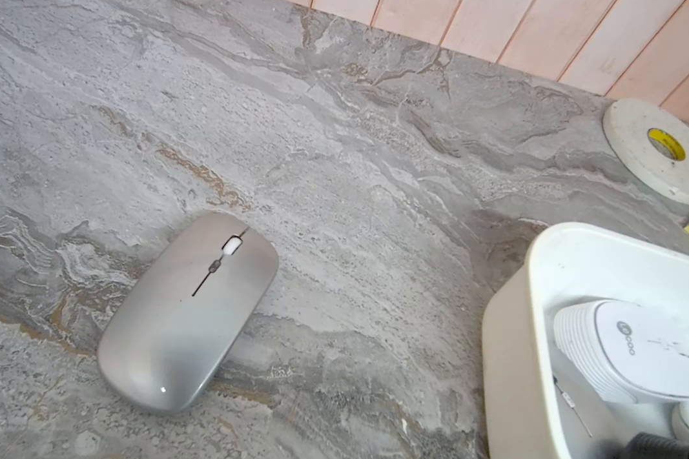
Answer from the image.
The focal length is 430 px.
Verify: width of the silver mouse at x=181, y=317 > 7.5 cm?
Nope
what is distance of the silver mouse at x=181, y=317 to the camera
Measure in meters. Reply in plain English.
Along the camera's viewing axis, the silver mouse at x=181, y=317 is 0.207 m out.
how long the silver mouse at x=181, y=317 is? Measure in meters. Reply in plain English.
End to end, the silver mouse at x=181, y=317 spans about 0.104 m.
